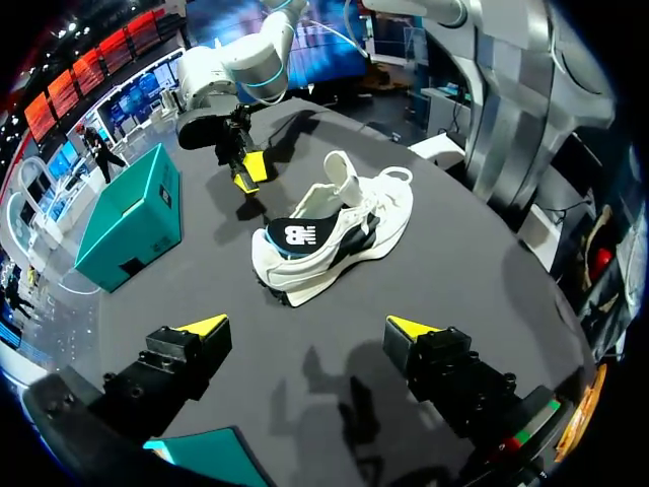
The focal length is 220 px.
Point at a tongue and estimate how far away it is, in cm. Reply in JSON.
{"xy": [339, 167], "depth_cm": 24.6}
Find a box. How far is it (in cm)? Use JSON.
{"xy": [134, 225], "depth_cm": 32.4}
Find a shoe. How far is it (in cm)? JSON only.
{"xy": [350, 220], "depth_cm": 25.8}
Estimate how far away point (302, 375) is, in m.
0.246
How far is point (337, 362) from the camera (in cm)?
25.1
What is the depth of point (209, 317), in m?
0.312
